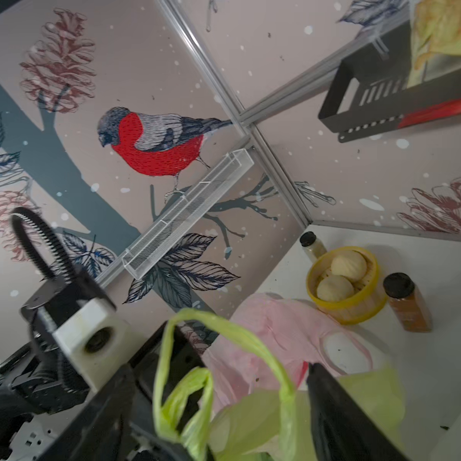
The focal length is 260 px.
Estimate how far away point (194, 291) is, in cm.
83.8
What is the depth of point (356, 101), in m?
0.444
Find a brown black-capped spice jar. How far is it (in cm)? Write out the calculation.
Location: (406, 305)
Endpoints: (392, 273), (422, 332)
Size in pixels = sqrt((422 - 392)**2 + (332 - 273)**2) = 66 px
Real size ~ 11.4 cm
Depth = focal length * real size / size in pixels = 260 * 11.4 / 66 = 44.9 cm
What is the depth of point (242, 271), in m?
0.903
